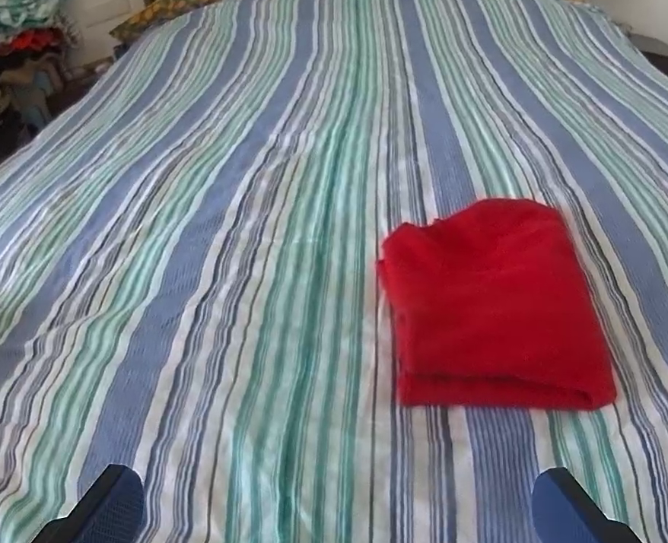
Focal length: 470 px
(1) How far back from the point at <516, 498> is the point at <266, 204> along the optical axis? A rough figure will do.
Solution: 13 inches
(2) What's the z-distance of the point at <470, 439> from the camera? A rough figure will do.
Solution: 13 inches
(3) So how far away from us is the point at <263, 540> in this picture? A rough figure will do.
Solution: 11 inches
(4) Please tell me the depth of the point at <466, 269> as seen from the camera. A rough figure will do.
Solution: 18 inches
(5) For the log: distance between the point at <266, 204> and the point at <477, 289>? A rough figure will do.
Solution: 12 inches
